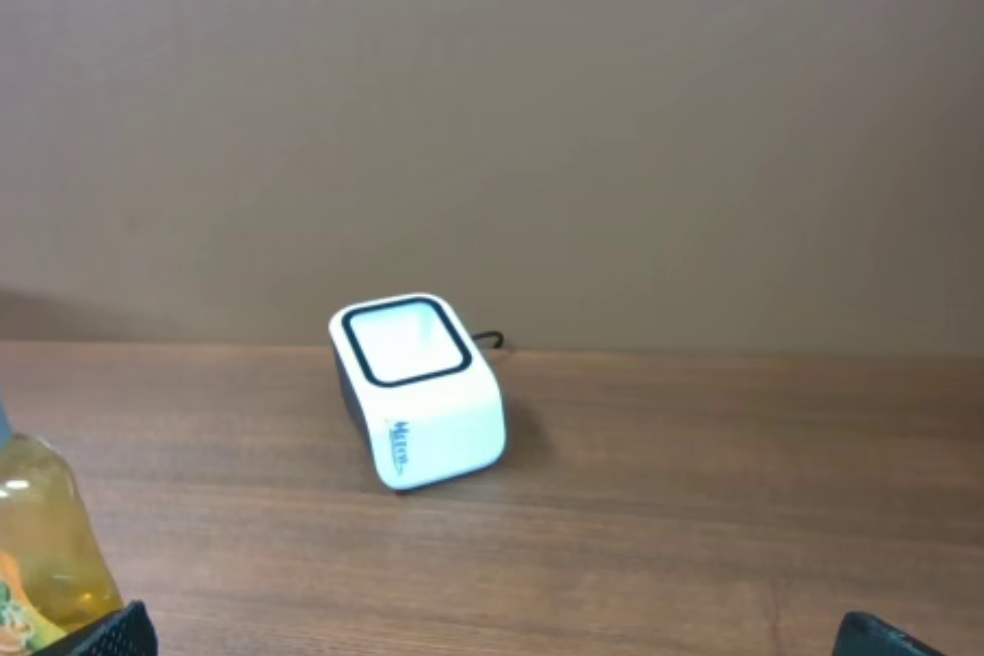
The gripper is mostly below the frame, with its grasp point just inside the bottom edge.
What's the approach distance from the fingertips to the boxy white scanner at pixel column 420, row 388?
approximately 0.330 m
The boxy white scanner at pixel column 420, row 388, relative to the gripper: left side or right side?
left
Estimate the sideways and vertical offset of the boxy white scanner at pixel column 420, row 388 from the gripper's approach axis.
0.047 m to the left; 0.112 m down
